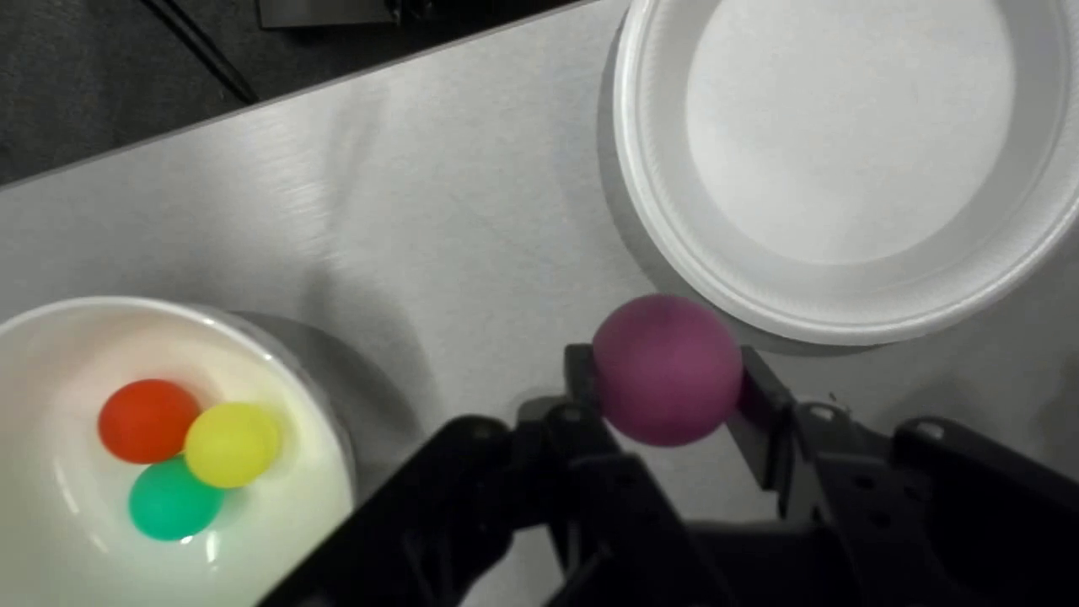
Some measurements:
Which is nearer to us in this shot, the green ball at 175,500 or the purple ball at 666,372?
purple ball
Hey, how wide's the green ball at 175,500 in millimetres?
39
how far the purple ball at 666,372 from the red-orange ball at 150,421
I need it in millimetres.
259
